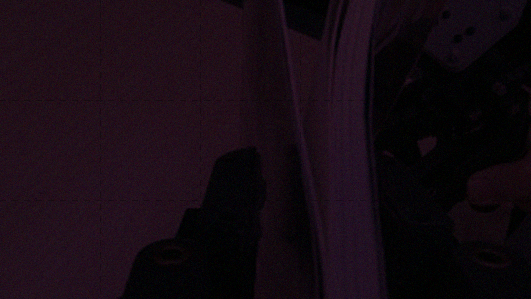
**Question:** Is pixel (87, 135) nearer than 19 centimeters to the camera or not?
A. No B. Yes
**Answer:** A. No

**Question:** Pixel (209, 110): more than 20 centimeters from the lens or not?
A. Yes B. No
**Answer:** A. Yes

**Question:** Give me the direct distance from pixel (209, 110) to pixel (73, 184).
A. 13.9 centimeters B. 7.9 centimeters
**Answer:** A. 13.9 centimeters

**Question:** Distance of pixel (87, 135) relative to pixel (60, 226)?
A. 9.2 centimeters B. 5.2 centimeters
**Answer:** A. 9.2 centimeters

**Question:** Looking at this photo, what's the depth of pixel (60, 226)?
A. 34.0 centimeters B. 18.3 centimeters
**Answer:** A. 34.0 centimeters

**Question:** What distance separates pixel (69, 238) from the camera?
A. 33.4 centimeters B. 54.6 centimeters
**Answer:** A. 33.4 centimeters

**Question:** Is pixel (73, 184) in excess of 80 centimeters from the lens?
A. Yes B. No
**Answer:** B. No

